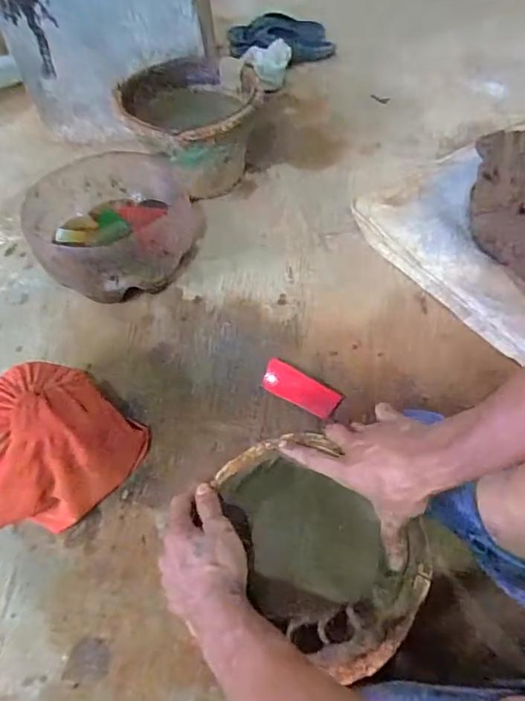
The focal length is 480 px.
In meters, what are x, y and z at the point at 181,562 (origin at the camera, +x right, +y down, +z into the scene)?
(-0.073, 0.191, 0.433)

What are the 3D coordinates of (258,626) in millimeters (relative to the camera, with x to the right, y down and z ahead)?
(-3, 203, 355)

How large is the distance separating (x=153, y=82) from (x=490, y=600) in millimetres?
958

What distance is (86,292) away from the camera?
0.71m

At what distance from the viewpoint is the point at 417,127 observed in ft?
3.34

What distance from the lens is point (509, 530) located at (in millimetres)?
450

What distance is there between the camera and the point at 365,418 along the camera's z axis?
2.041ft

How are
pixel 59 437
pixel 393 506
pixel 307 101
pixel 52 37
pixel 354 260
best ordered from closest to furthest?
pixel 393 506 → pixel 59 437 → pixel 354 260 → pixel 52 37 → pixel 307 101

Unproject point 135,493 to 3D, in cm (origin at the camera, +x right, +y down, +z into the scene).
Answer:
(-15.2, 17.1, 57.7)

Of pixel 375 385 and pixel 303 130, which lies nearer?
pixel 375 385

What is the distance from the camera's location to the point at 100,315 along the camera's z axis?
2.428ft

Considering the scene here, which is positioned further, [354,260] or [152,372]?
[354,260]

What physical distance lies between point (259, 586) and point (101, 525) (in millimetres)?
207

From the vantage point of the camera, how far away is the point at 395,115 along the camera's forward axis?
41.27 inches

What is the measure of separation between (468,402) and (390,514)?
0.826 feet

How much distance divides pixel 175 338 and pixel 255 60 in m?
0.75

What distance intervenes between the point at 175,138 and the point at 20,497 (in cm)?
56.6

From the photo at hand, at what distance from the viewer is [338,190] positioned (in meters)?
0.89

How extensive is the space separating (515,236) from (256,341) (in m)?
0.41

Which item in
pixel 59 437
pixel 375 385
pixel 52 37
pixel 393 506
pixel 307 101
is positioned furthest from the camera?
pixel 307 101

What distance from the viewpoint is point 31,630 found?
0.49 m

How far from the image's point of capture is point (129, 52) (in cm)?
90.7

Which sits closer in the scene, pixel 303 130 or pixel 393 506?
pixel 393 506
